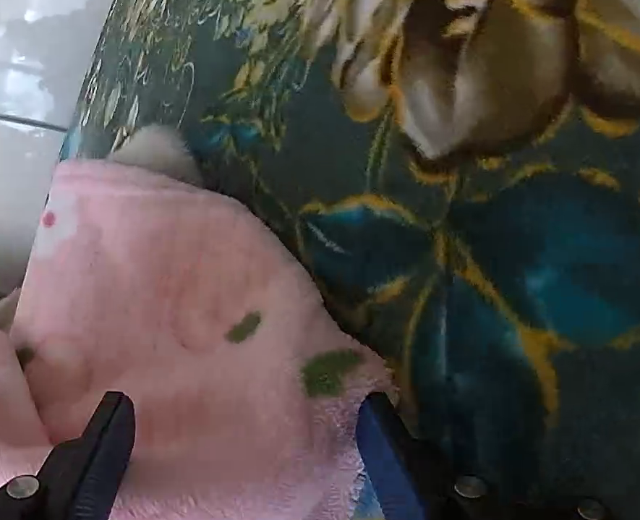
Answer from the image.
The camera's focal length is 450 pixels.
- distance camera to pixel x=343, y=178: 15.1 centimetres
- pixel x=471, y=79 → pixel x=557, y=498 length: 10.7 centimetres
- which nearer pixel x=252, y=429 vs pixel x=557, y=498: Pixel x=557, y=498
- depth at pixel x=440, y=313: 11.3 centimetres
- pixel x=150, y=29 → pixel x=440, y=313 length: 49.4 centimetres
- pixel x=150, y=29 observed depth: 44.7 centimetres
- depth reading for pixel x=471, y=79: 11.3 centimetres
